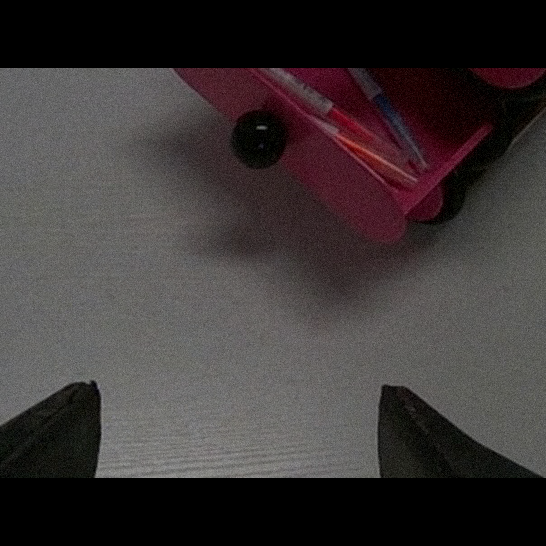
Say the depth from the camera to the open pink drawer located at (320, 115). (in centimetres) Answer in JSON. {"value_cm": 39.7}
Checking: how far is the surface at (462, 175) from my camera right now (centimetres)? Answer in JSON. {"value_cm": 42.8}
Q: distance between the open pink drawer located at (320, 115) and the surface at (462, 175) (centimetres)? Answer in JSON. {"value_cm": 9.5}
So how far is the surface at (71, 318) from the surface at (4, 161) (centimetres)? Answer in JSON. {"value_cm": 11.6}
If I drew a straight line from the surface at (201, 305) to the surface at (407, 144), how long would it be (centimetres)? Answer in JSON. {"value_cm": 15.0}
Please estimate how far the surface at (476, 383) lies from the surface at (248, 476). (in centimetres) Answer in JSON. {"value_cm": 15.5}
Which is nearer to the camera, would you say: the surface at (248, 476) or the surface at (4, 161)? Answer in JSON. {"value": "surface at (248, 476)"}
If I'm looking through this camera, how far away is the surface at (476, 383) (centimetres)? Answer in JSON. {"value_cm": 43.3}
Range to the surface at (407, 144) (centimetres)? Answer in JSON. {"value_cm": 41.0}
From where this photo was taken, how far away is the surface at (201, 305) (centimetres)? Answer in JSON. {"value_cm": 42.0}
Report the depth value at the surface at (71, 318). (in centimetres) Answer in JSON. {"value_cm": 39.9}
